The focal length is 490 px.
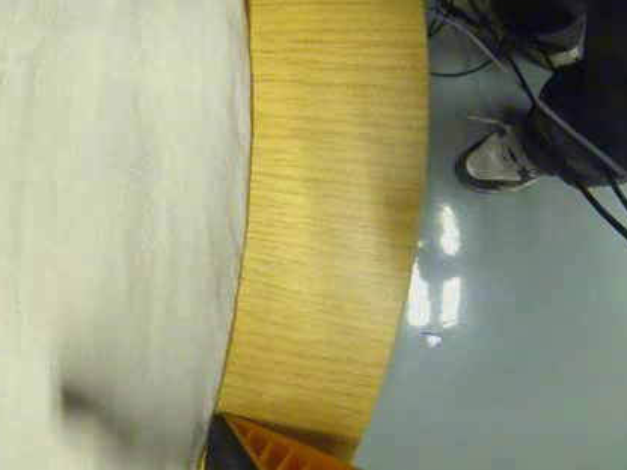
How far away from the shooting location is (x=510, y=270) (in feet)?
3.17

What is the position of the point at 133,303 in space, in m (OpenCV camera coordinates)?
(-0.055, 0.025, 0.142)

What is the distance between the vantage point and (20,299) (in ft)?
0.50

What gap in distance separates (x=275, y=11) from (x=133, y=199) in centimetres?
8.1

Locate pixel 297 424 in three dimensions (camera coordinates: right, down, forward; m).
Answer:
(0.000, 0.062, 0.135)

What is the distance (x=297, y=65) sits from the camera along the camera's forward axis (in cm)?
13.2

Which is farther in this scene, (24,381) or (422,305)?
(422,305)

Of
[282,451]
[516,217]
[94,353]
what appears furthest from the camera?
[516,217]

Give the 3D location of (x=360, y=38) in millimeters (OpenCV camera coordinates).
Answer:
(18, -61, 128)

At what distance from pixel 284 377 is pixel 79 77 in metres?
0.13

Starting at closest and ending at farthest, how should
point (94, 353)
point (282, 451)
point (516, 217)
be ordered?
point (282, 451), point (94, 353), point (516, 217)

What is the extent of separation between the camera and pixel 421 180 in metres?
0.13

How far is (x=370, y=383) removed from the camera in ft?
0.43

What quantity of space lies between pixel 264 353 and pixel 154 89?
0.10 m

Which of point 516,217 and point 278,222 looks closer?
point 278,222

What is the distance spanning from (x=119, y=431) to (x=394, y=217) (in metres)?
0.12

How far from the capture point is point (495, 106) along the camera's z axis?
893mm

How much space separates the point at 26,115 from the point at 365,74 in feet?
0.41

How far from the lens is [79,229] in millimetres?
146

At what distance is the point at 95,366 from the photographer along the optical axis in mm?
145

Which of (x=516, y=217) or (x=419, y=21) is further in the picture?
(x=516, y=217)

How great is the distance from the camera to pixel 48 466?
0.15 meters

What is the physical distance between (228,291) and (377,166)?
0.189ft
